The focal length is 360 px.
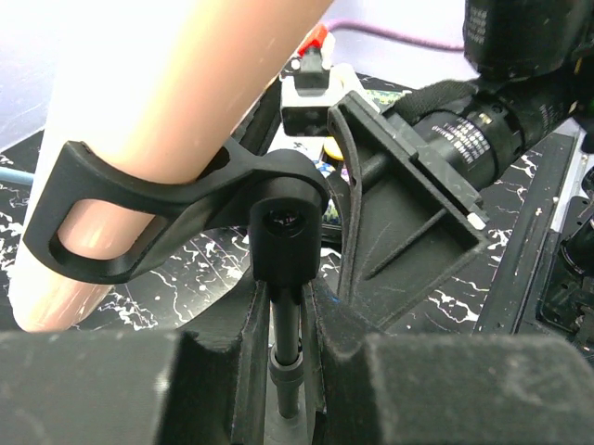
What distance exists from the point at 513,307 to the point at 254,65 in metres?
0.40

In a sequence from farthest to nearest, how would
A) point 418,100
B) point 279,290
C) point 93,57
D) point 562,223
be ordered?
point 562,223 → point 418,100 → point 279,290 → point 93,57

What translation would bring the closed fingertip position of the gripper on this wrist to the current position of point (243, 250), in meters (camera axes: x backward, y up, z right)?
(-0.278, -0.011, -0.053)

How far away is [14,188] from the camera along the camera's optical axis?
20.29 inches

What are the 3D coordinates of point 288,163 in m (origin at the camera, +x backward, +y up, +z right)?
(-0.096, 0.016, -0.001)

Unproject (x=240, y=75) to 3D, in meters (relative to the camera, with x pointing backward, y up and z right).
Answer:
(-0.062, 0.026, -0.008)

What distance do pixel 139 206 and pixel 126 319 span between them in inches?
13.72

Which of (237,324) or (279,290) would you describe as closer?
(237,324)

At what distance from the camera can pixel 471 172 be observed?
0.19 meters

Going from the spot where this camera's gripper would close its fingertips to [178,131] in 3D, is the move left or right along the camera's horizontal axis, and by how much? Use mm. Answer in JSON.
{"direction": "left", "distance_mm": 19}

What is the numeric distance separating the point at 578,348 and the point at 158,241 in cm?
40.7

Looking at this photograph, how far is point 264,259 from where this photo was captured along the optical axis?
107mm

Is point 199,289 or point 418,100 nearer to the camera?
point 418,100

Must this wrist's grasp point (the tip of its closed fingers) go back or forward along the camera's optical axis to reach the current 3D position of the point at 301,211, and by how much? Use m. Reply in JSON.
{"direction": "back", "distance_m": 0.054}

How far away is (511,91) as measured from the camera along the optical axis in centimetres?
19.9

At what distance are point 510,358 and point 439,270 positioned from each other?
14.3 centimetres

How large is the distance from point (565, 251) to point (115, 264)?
0.47 m

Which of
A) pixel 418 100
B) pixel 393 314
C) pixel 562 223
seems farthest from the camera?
pixel 562 223

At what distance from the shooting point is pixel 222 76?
0.06 m

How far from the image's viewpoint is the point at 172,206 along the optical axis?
0.07 metres

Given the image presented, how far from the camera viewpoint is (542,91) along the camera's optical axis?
0.656ft

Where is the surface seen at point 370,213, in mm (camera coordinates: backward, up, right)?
(-177, 6, 39)

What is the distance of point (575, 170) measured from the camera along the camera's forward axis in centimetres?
49.0

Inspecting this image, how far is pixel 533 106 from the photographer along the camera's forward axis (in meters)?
0.20

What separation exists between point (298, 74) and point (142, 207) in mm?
180

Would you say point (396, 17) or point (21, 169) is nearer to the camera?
point (21, 169)

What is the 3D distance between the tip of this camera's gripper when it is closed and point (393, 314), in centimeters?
5.6
